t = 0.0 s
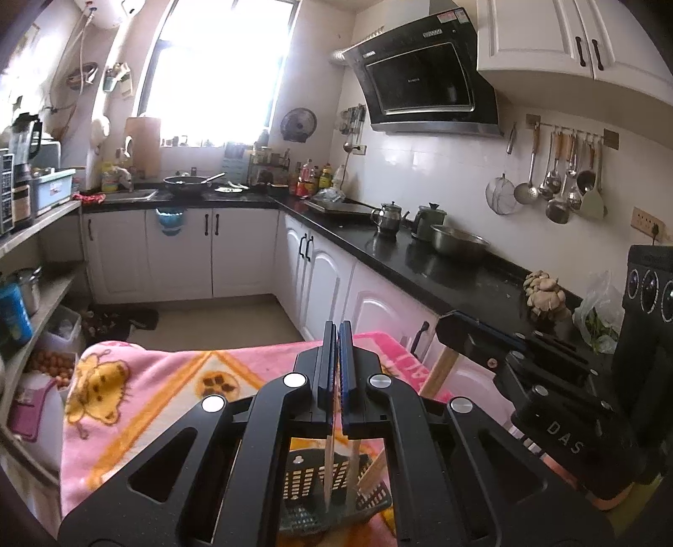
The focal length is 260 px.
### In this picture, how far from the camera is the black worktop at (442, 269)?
That's 0.784 metres.

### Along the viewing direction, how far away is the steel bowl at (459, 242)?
Depth: 0.884 metres.

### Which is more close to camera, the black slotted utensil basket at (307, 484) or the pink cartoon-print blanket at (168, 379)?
The nearer one is the black slotted utensil basket.

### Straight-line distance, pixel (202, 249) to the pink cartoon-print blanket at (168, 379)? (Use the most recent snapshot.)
I get 1.129 metres.

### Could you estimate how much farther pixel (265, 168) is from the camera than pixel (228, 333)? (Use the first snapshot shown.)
Something like 0.445 metres.

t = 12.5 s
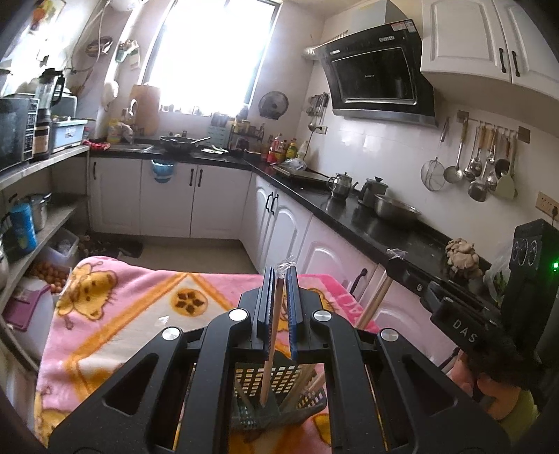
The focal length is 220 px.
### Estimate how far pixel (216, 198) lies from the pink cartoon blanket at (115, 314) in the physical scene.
It's about 1.284 metres.

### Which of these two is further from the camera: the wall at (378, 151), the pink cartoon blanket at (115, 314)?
The wall is more distant.

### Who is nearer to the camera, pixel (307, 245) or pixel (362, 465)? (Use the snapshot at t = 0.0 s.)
The closer one is pixel (362, 465).

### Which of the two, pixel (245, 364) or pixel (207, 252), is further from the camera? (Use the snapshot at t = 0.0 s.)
My answer is pixel (207, 252).

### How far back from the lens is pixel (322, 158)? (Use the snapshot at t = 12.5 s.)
Close to 1.744 metres.

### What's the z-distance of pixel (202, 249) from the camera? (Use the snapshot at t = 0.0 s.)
I'd estimate 1.384 metres.

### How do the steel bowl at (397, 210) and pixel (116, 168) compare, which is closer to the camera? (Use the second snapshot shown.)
Going with the steel bowl at (397, 210).

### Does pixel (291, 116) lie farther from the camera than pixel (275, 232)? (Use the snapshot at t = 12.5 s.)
yep

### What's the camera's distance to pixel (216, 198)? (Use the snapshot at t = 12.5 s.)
Estimated at 1.551 metres.

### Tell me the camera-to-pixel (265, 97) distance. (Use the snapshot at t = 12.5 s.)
Around 1.830 metres.

